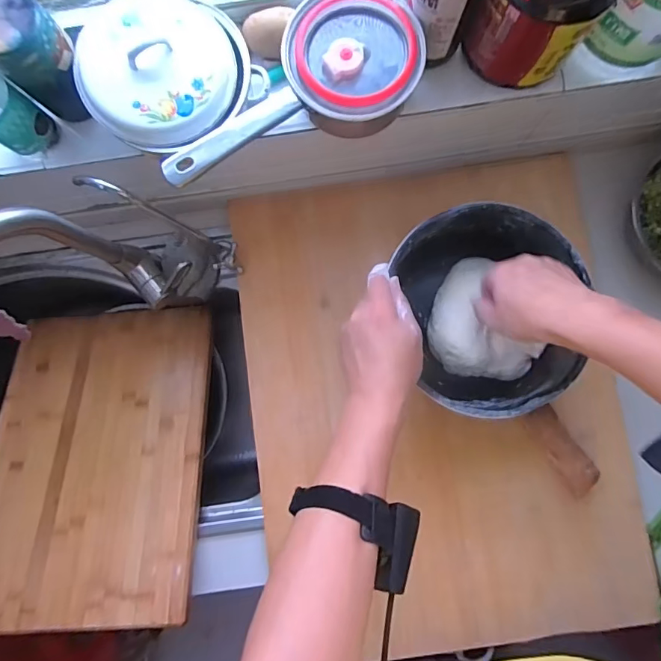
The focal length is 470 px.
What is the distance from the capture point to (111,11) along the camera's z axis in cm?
44.2

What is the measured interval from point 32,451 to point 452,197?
74.0 cm

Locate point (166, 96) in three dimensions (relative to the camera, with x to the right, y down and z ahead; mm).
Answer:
(-158, -227, 439)

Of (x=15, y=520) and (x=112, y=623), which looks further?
(x=15, y=520)

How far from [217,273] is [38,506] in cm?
41.7

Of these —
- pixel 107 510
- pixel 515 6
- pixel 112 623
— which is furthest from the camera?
pixel 107 510

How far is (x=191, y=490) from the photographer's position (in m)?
0.678

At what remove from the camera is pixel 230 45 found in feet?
1.517

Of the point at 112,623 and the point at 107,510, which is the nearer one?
the point at 112,623

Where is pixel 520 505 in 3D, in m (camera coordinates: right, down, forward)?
(0.258, 0.234, 0.653)

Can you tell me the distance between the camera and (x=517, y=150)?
65.6cm

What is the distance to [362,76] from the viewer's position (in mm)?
462

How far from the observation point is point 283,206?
0.668m

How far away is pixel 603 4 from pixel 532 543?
2.072 feet

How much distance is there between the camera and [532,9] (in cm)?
40.8

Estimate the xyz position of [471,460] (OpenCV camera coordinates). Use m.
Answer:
(0.194, 0.175, 0.656)

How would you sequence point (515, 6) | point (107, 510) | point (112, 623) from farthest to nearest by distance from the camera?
point (107, 510) > point (112, 623) > point (515, 6)

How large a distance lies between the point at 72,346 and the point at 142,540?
34.3cm

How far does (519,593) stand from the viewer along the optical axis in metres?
0.644

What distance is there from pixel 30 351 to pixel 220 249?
0.398 metres

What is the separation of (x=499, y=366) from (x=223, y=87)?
45.8cm

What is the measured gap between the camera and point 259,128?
0.445m

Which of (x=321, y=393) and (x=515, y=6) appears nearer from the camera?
(x=515, y=6)
